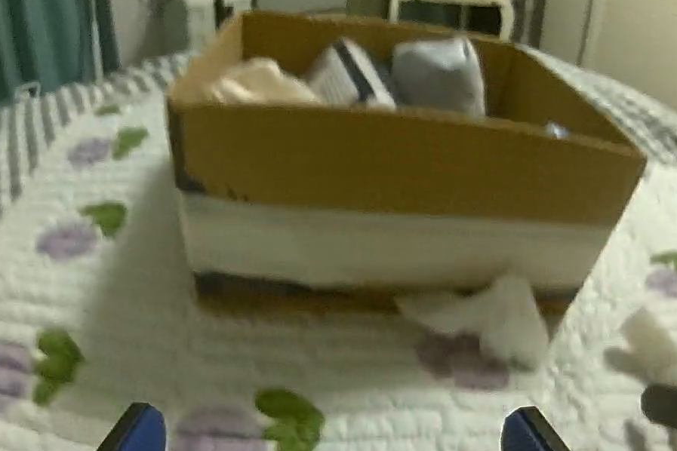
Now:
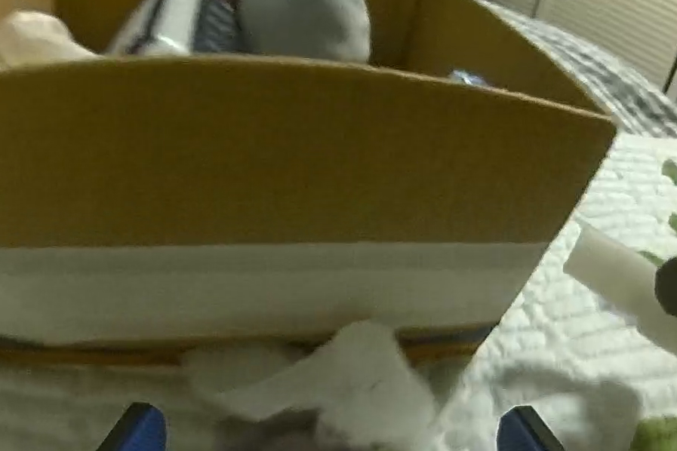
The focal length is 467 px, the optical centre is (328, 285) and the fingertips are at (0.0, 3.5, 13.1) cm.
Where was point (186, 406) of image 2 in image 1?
[389, 335]
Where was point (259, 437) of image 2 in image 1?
[444, 350]
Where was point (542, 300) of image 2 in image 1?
[605, 282]
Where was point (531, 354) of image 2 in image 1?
[601, 316]
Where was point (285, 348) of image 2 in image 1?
[457, 293]
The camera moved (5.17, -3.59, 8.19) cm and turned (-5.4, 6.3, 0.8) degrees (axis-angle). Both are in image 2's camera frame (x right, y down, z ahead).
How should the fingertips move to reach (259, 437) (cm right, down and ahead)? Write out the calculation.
Same point in image 1: (444, 350)
Lens distortion: small
Corrected for the turn = (444, 350) rotated by (5.4, -6.3, -0.8) degrees = (391, 303)
Parallax in y = 303 − 437 = -134 px
Pixels from centre = 303 − 285 = 18 px
Depth = (focal length × move down − pixels from centre × move ahead) / parallax = (467 × (-3.59) − 18 × 8.19) / (-134) = (-1676.53 − 147.42) / (-134) = -1823.95 / (-134) = 13.6 cm
Right of the camera ≈ -2.1 cm
Down from the camera ≈ 4.7 cm
From the fingertips = (right, down, depth) − fingertips = (-2.1, 4.7, 13.6) − (0.0, 3.5, 13.1) = (-2.1, 1.2, 0.5) cm
Between the fingers? maybe
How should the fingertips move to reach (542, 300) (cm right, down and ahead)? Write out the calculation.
Same point in image 1: (605, 282)
Lens distortion: large, but it has little effect on this depth
Corrected for the turn = (605, 282) rotated by (5.4, -6.3, -0.8) degrees = (540, 236)
Parallax in y = 236 − 300 = -64 px
Pixels from centre = 236 − 285 = -49 px
Depth = (focal length × move down − pixels from centre × move ahead) / parallax = (467 × (-3.59) − (-49) × 8.19) / (-64) = (-1676.53 − (-401.31)) / (-64) = -1275.22 / (-64) = 19.9 cm
Right of the camera ≈ 9.9 cm
Down from the camera ≈ 0.7 cm
From the fingertips = (right, down, depth) − fingertips = (9.9, 0.7, 19.9) − (0.0, 3.5, 13.1) = (9.9, -2.8, 6.8) cm
Between the fingers? no
